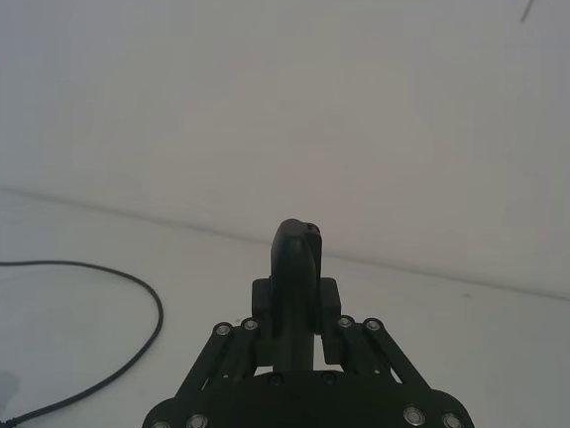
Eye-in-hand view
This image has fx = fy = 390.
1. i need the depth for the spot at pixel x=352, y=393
10.7 cm
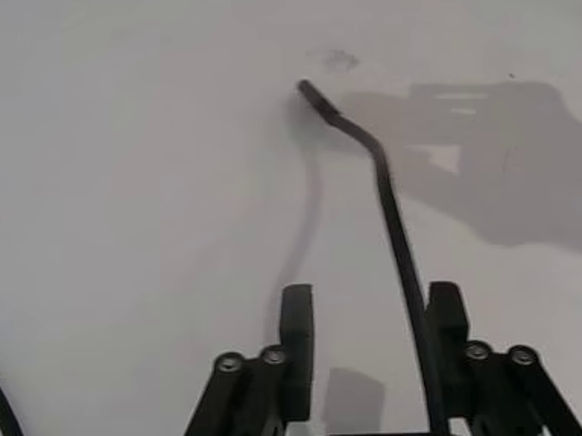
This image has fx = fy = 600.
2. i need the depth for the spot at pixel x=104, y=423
19.9 cm
